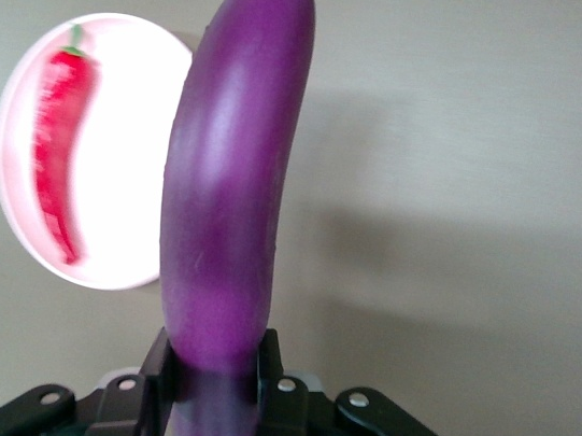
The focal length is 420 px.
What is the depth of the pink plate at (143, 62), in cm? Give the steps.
Real span ≈ 19.6 cm
Edge pixels: (64, 276), (105, 14)
Apparent span = √((105 - 64)² + (276 - 14)²) = 265 px
Depth = focal length × real span / apparent span = 420 × 19.6 / 265 = 31.1 cm
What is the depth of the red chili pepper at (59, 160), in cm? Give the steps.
Real span ≈ 14.7 cm
Edge pixels: (53, 236), (69, 45)
Apparent span = √((69 - 53)² + (236 - 45)²) = 192 px
Depth = focal length × real span / apparent span = 420 × 14.7 / 192 = 32.2 cm
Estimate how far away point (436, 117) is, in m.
0.245
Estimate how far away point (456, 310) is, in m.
0.244
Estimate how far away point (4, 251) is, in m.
0.369
